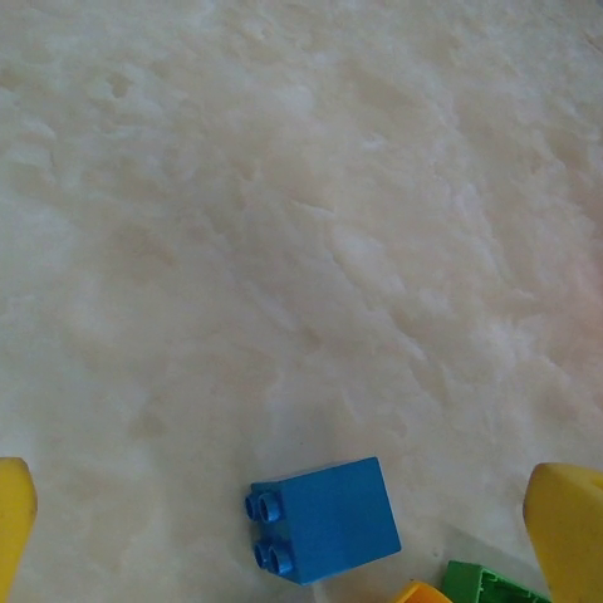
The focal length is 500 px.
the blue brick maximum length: 4.9cm.
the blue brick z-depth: 16.0cm.
